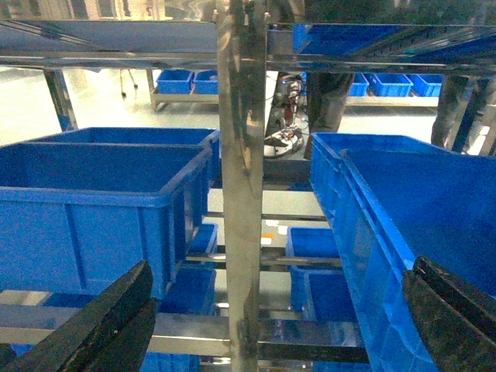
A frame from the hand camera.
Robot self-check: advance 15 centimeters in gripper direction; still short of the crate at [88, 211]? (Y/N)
Y

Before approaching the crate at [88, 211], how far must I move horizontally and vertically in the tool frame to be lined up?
23.0 centimeters left / 16.2 centimeters down

